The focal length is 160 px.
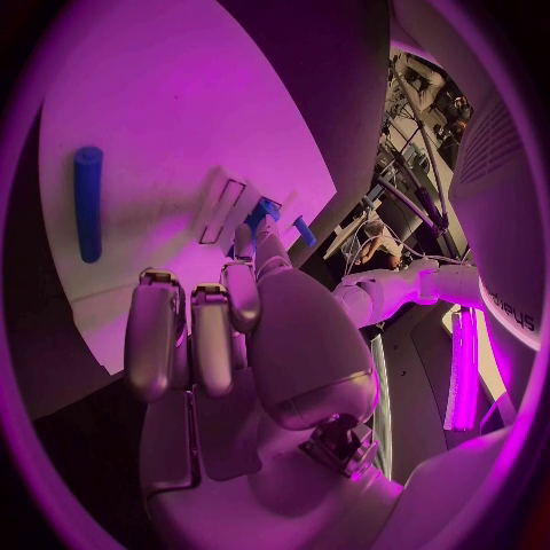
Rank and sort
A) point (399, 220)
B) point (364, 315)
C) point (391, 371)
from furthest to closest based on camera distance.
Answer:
point (391, 371)
point (399, 220)
point (364, 315)

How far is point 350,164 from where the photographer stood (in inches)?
9.74

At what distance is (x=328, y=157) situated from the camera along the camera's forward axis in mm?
182

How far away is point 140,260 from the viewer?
0.10 m

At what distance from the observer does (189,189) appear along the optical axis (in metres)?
0.09

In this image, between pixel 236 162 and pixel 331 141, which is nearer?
pixel 236 162

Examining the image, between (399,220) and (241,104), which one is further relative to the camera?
(399,220)

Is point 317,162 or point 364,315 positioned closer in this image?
point 317,162

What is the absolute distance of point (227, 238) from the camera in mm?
145

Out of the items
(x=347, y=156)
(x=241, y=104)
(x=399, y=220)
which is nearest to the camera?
(x=241, y=104)

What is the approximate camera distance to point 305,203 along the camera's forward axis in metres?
0.24

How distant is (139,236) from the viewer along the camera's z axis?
0.278 feet

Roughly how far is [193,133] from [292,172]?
0.12 meters

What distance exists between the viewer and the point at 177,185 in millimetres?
82

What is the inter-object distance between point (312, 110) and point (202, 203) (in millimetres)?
118

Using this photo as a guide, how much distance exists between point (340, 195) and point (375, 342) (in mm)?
3320

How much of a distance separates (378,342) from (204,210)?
352.0 cm

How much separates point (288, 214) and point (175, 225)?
15.8 centimetres

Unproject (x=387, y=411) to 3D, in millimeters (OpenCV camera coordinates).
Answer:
(1541, 1458, 1370)

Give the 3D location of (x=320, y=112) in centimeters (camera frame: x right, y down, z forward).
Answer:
(4.8, -12.5, 11.3)

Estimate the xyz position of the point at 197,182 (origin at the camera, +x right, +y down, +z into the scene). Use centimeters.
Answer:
(-5.1, -5.1, 9.3)

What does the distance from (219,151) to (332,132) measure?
0.14 meters

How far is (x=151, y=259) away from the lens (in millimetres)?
108
